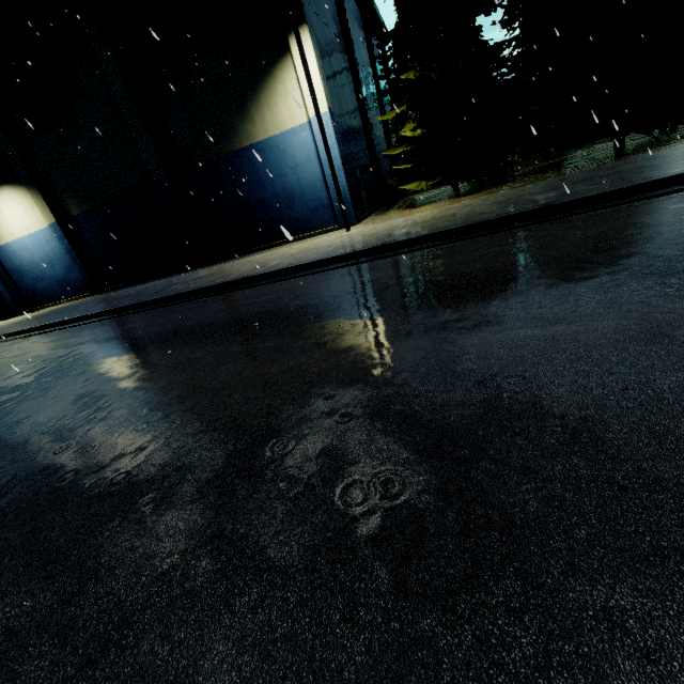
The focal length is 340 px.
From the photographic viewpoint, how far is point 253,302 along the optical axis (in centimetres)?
832

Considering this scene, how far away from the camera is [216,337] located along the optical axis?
6.53 meters

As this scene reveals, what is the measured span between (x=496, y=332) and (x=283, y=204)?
17642mm

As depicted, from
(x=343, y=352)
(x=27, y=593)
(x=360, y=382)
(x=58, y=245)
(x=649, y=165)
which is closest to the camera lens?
(x=27, y=593)

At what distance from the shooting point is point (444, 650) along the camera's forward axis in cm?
141

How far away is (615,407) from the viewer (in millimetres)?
2307

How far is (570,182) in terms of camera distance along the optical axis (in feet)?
32.4

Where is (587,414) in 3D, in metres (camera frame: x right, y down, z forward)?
(1.67, 0.49, 2.32)

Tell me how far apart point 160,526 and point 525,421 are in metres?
2.73

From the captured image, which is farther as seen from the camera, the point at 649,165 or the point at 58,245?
the point at 58,245

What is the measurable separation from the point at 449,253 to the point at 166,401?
19.9ft

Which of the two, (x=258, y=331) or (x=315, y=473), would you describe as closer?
(x=315, y=473)

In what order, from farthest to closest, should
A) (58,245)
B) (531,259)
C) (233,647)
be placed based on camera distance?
(58,245) > (531,259) > (233,647)

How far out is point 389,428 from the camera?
2.76 m

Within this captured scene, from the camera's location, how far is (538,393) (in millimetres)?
2641

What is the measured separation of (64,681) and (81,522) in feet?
4.27

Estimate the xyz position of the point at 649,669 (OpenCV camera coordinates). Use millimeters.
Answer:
(1084, 1156, 1207)

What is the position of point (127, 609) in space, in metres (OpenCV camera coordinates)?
(-1.23, 1.54, 1.97)

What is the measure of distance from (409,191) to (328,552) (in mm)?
36005

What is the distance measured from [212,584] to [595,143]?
30396mm

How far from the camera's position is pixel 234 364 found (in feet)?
16.3

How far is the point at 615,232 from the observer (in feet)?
18.3
